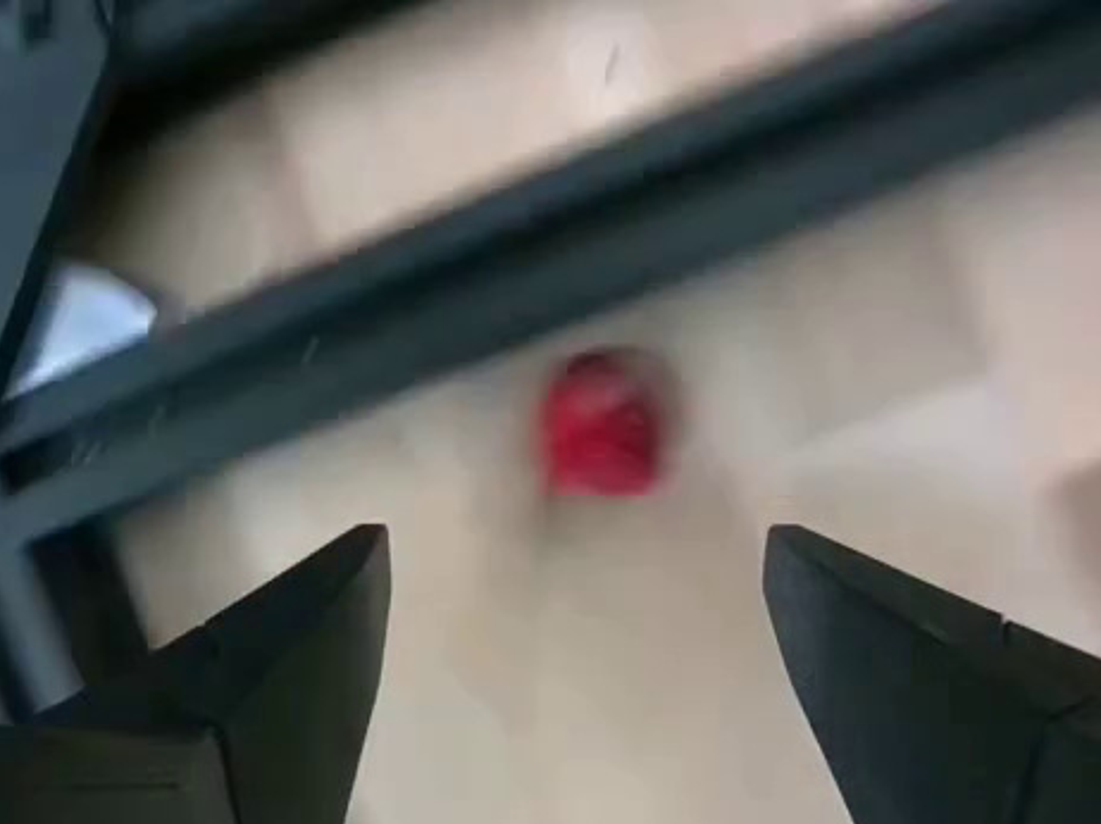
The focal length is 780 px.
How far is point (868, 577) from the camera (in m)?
0.09
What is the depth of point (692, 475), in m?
0.12
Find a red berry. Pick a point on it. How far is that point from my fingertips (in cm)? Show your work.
Where the fingertips would meet: at (601, 560), depth: about 10.9 cm
Red berry: at (601, 429), depth: about 11.5 cm
Forward = object depth - fingertip depth = 11.5 - 10.9 = 0.6 cm
Right of the fingertips: about 0.1 cm
Down from the fingertips: about -1.8 cm
Total distance = sqrt(forward^2 + right^2 + down^2) = sqrt(0.6^2 + 0.1^2 + (-1.8)^2) = 1.9 cm
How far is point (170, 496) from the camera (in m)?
0.13
